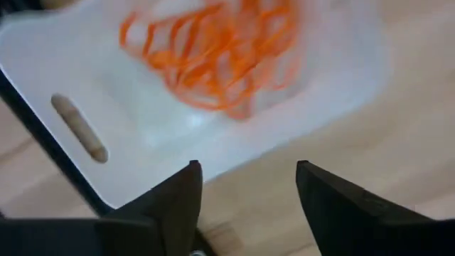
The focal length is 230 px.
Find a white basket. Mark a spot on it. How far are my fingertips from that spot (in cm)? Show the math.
Where the fingertips would meet: at (250, 170), depth ~ 11.0 cm
White basket: at (106, 84), depth ~ 21.3 cm
Forward = object depth - fingertip depth = 21.3 - 11.0 = 10.3 cm
Right of the fingertips ~ -12.4 cm
Down from the fingertips ~ -6.1 cm
Straight-line distance = sqrt(forward**2 + right**2 + down**2) = sqrt(10.3**2 + (-12.4)**2 + (-6.1)**2) = 17.2 cm
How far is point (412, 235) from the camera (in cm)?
4.7
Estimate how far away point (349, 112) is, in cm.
20.9
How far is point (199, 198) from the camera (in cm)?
9.8
